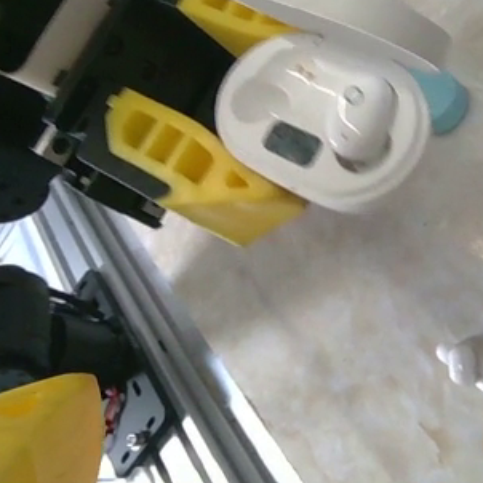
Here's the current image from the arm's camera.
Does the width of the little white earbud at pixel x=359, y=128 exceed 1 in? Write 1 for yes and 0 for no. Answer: 0
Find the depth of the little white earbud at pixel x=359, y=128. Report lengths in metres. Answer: 0.148 m.
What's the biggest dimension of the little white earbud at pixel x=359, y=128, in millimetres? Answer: 21 mm.
